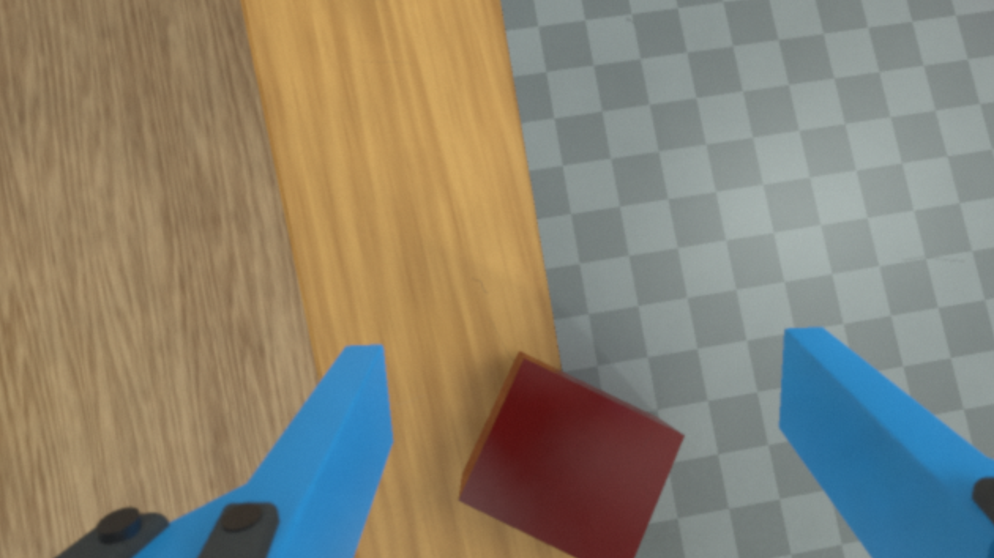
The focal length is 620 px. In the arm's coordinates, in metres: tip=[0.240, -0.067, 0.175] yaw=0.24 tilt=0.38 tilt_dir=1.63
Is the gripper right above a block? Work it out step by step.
Block: at (570, 465)
Spot straight below the gripper: (545, 353)
Offset right in the image: about 0.003 m
Offset up in the image: about -0.030 m
Image right, in the arm's axes = (cos(yaw), sin(yaw)) = (cos(0.24), sin(0.24)) = (0.971, 0.238)
Image up, in the arm's axes = (-sin(yaw), cos(yaw)) = (-0.238, 0.971)
Move = offset right * image right + offset up * image up = 0.003 * (0.971, 0.238) + (-0.030) * (-0.238, 0.971) = (0.010, -0.028) m
Target = tip + move = (0.240, -0.067) + (0.010, -0.028) = (0.250, -0.095) m
Length of the move = sqrt(0.010^2 + (-0.028)^2) = 0.030 m
Lined up (within 0.02 m)? 0.030 >= 0.02, so no
